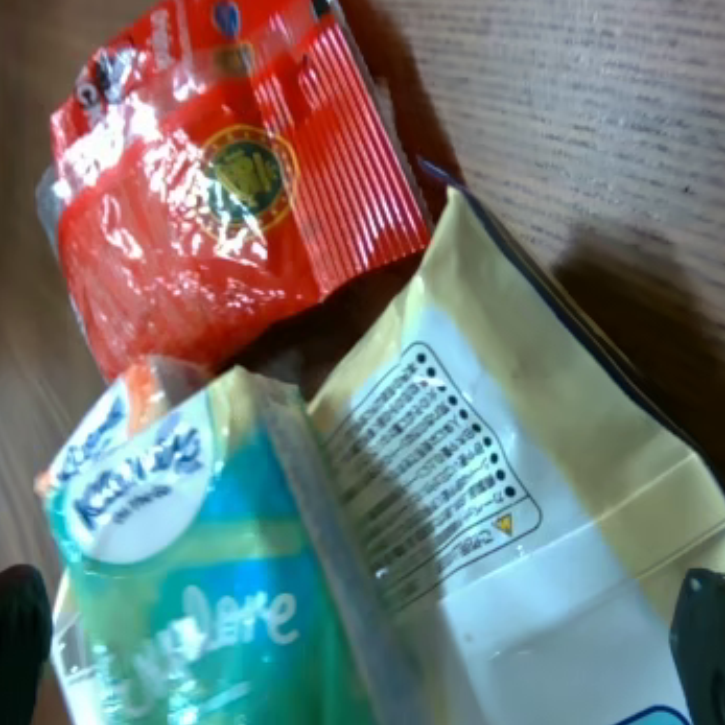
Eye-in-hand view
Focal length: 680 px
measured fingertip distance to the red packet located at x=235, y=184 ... 9.9 centimetres
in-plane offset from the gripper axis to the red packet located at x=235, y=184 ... left: 2.9 centimetres, up: 4.1 centimetres
